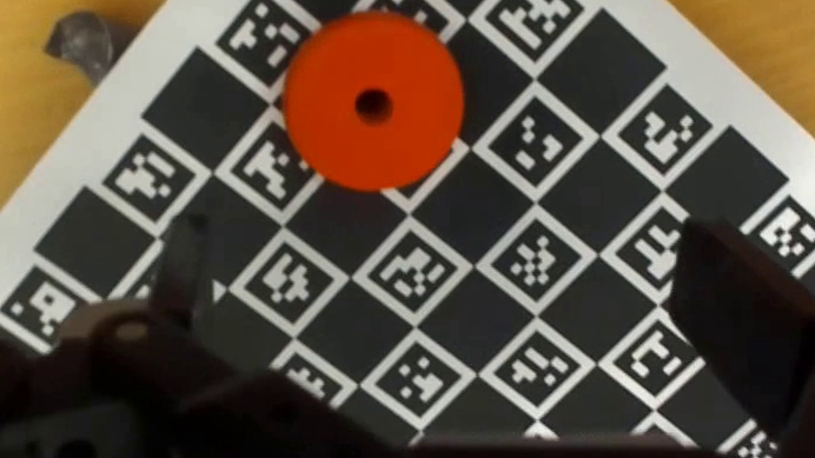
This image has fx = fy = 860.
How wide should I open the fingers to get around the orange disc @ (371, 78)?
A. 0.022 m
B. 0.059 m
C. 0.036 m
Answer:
C
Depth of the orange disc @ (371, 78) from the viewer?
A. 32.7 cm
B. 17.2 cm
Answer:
B
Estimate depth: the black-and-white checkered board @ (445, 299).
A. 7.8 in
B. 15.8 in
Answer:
A
